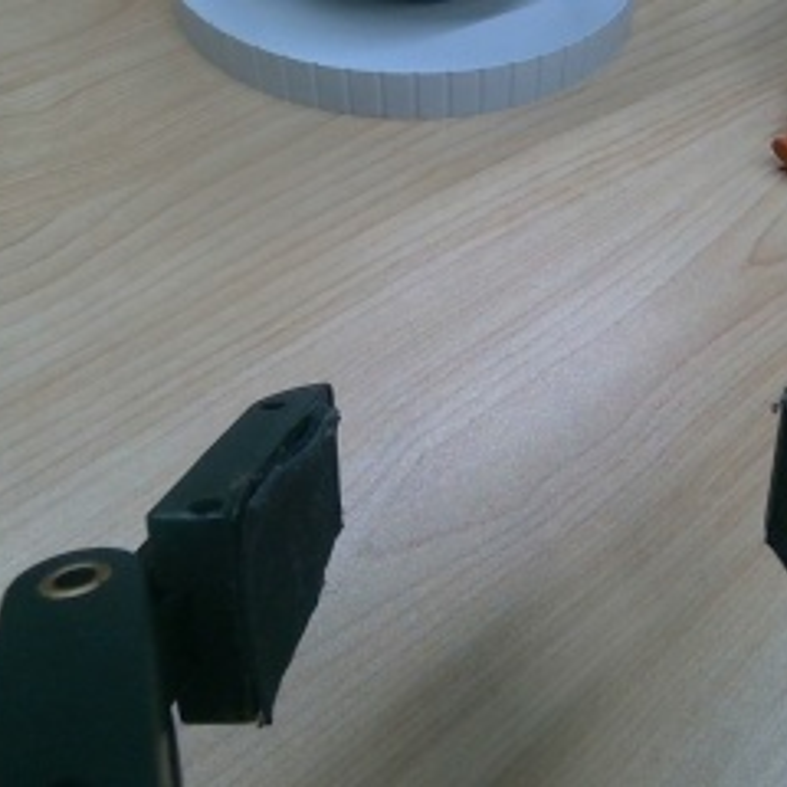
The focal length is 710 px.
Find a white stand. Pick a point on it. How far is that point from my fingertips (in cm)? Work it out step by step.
Where the fingertips would meet: pixel (549, 441), depth ≈ 11.4 cm
White stand: pixel (385, 57), depth ≈ 21.7 cm
Forward = object depth - fingertip depth = 21.7 - 11.4 = 10.3 cm
Right of the fingertips ≈ -4.1 cm
Down from the fingertips ≈ -11.0 cm
Straight-line distance = √(forward² + right² + down²) = √(10.3² + (-4.1)² + (-11.0)²) = 15.6 cm
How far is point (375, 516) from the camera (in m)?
0.148
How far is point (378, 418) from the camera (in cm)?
16.1
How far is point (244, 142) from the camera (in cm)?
21.1
